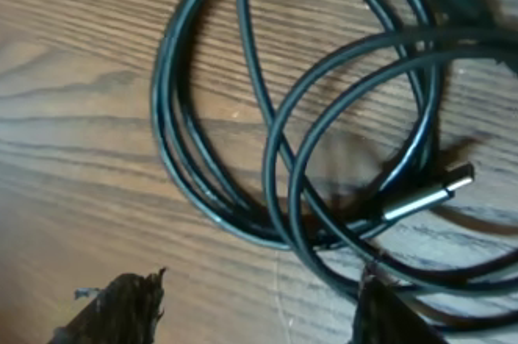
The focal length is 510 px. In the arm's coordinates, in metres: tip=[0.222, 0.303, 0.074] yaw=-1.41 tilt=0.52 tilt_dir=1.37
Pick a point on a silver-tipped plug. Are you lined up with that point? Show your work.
Silver-tipped plug: pixel (429, 196)
Spot straight below the gripper: (381, 167)
Error right in the image ≈ 0.018 m
Error up in the image ≈ -0.003 m
Image right, in the arm's axes = (cos(yaw), sin(yaw)) = (cos(-1.41), sin(-1.41)) = (0.160, -0.987)
Image up, in the arm's axes = (-sin(yaw), cos(yaw)) = (0.987, 0.160)
Move = error right · image right + error up · image up = 0.018 · (0.160, -0.987) + (-0.003) · (0.987, 0.160) = (0.000, -0.018) m
Goal = tip + move = (0.222, 0.303) + (0.000, -0.018) = (0.222, 0.285) m
Length of the move = √(0.000² + (-0.018)²) = 0.018 m
Lined up (within 0.02 m)? 0.018 < 0.02, so yes
